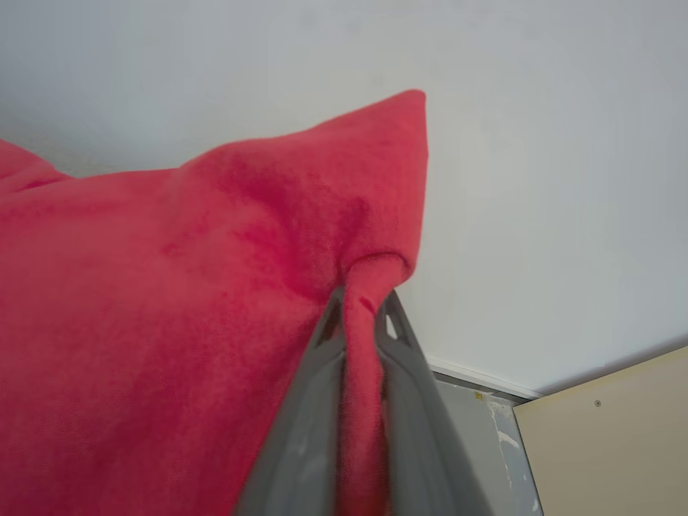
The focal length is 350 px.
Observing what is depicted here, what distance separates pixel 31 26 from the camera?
0.274 metres

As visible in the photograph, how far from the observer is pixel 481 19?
0.275m

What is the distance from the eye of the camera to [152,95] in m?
0.311

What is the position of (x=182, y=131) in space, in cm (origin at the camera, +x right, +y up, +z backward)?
(-14.2, 11.2, -33.1)

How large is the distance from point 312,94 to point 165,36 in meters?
0.115

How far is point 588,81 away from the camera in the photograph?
0.273 meters

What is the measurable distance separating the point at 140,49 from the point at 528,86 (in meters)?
0.308

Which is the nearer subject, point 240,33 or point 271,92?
point 240,33

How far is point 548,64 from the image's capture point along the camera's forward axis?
0.919 ft

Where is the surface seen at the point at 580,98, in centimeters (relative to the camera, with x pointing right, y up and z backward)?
(19.3, 13.1, -27.6)

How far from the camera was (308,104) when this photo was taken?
31.7 cm

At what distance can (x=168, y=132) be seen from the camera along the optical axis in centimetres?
33.1

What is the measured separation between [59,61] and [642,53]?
18.33 inches

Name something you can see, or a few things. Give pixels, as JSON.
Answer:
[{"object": "garment", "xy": [131, 322]}]

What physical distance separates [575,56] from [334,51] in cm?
19.7

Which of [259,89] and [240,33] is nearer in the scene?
[240,33]

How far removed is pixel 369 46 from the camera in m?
0.288
